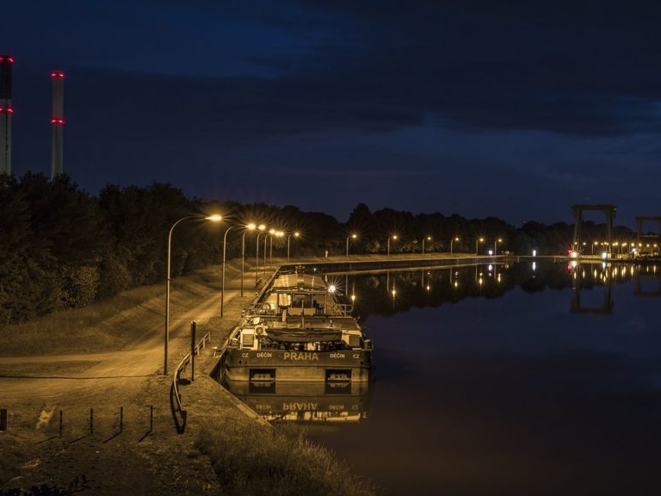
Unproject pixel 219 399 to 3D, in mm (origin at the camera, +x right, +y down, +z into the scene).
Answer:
(-4340, 5896, 31168)

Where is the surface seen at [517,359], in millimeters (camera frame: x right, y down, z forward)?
(13177, 7850, 55389)

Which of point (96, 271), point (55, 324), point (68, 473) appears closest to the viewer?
point (68, 473)

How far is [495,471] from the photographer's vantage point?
2875 cm

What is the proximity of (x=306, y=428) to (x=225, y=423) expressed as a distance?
7.77 m

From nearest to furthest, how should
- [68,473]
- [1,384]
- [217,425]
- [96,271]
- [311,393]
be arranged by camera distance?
[68,473]
[217,425]
[1,384]
[311,393]
[96,271]

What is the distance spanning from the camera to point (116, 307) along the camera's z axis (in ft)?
187

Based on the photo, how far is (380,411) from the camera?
37.3 metres

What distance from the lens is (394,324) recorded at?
7581 centimetres

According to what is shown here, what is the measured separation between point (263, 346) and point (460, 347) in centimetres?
2232

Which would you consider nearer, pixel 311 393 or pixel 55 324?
pixel 311 393

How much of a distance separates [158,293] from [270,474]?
5135cm

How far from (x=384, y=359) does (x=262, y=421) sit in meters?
25.3

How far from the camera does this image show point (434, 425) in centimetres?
3503

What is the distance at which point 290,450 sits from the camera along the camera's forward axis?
942 inches

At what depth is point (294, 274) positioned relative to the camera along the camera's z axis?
78956mm

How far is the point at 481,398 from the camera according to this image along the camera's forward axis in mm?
41587

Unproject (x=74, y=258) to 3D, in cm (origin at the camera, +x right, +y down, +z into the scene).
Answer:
(-1630, 69, 5129)

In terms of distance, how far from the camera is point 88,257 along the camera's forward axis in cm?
5407

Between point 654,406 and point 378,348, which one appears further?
point 378,348

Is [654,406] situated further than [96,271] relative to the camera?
No

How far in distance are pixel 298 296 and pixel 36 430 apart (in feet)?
109

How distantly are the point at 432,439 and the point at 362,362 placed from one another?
28.3 ft
